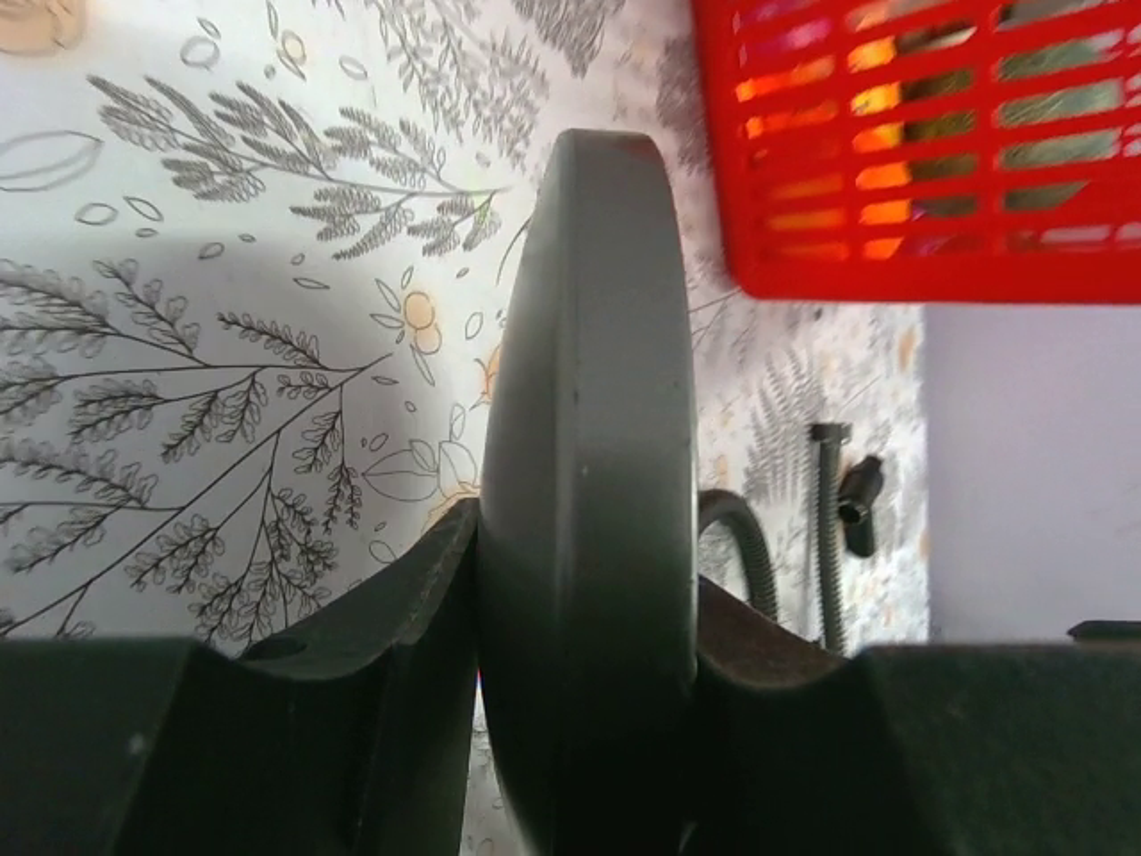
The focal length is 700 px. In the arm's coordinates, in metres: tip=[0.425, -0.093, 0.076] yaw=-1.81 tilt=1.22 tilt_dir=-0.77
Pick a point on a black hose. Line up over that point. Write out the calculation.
Black hose: pixel (719, 507)
Where the gripper would land: (383, 512)
Offset right in the image: about 0.186 m
Offset up in the image: about -0.004 m
Image right, in the arm's axes = (cos(yaw), sin(yaw)) = (cos(-1.81), sin(-1.81)) = (-0.237, -0.972)
Image up, in the arm's axes = (-sin(yaw), cos(yaw)) = (0.972, -0.237)
Move = offset right * image right + offset up * image up = 0.186 * (-0.237, -0.972) + (-0.004) * (0.972, -0.237) = (-0.048, -0.180) m
Goal = tip + move = (0.425, -0.093) + (-0.048, -0.180) = (0.377, -0.273) m
Length of the move = sqrt((-0.048)^2 + (-0.180)^2) = 0.186 m
Lined up before moving (within 0.02 m)? 0.186 >= 0.02, so no
